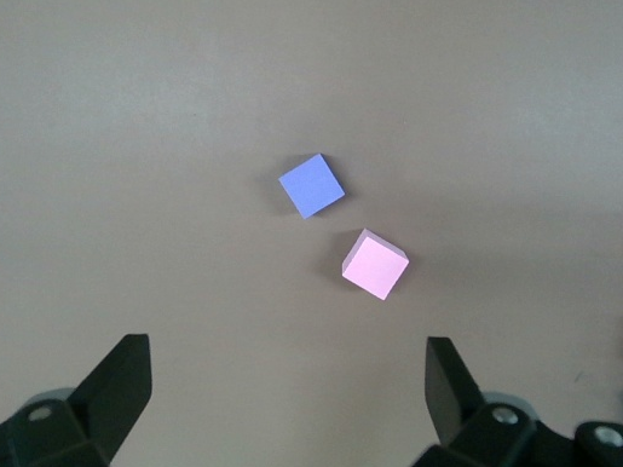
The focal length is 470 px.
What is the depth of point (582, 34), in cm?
62.4
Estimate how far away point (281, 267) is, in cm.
65.2
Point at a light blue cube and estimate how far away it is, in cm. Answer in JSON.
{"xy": [311, 186], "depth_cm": 58.1}
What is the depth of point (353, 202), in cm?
64.4
